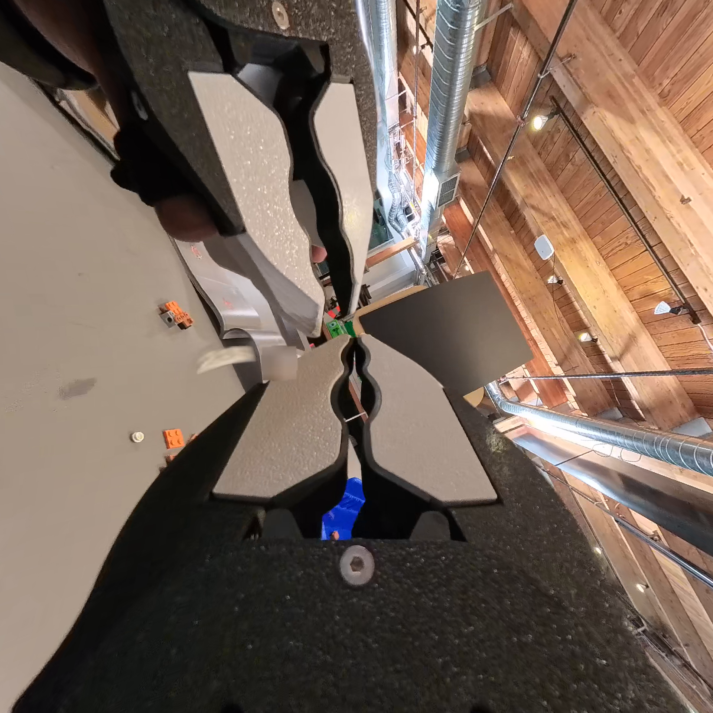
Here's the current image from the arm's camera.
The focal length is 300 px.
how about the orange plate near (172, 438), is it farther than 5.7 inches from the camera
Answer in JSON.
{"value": true}
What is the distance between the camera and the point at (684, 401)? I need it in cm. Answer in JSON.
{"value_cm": 296.7}
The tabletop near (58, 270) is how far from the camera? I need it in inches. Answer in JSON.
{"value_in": 9.4}
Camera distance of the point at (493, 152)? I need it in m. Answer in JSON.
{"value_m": 3.524}
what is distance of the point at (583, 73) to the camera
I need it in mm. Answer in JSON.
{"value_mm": 2171}
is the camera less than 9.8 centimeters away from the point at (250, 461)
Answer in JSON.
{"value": true}
